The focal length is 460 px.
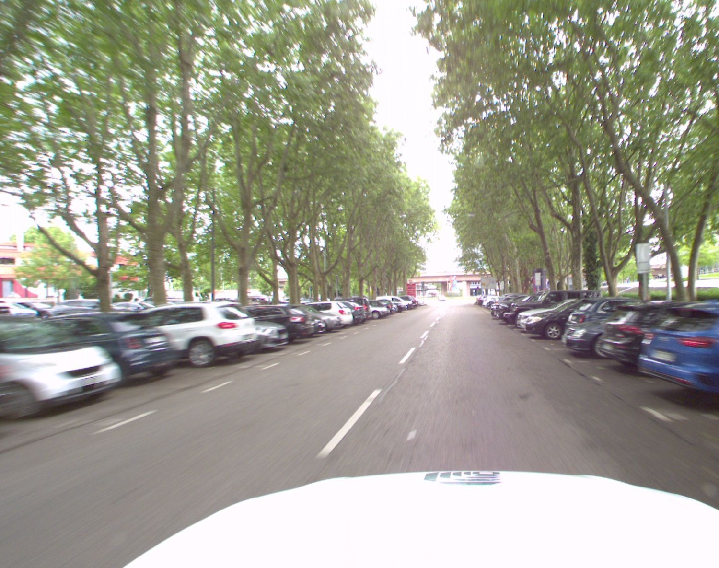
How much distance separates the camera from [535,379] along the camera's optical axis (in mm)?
8126

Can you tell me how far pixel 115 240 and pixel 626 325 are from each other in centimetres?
2715

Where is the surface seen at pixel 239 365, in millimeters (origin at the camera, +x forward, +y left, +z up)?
(12814, 2915, -2071)

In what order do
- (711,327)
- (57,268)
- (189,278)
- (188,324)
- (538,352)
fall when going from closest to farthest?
(711,327)
(538,352)
(188,324)
(189,278)
(57,268)

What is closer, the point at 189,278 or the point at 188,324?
the point at 188,324

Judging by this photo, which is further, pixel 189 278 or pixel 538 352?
pixel 189 278

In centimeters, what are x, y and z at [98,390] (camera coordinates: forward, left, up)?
(868, 412, -175)

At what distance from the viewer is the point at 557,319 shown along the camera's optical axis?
15.0 m

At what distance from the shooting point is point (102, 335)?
10446 millimetres

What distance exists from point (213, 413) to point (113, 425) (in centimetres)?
118

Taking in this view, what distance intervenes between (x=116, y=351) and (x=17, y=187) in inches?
739

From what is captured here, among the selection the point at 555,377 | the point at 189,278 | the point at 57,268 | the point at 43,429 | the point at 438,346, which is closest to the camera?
the point at 43,429

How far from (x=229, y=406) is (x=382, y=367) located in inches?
146

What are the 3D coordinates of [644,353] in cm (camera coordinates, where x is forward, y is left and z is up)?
(659, -451, -108)

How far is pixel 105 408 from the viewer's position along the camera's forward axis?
27.3ft

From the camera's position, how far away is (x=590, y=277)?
46520 millimetres

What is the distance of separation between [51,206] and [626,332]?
31.8 m

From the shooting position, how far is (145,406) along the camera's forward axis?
809 centimetres

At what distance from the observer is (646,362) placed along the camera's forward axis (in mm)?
6371

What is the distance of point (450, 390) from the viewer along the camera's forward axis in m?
7.41

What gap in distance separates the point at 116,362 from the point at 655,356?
32.9ft

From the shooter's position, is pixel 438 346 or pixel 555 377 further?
pixel 438 346

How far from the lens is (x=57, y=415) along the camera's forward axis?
800cm
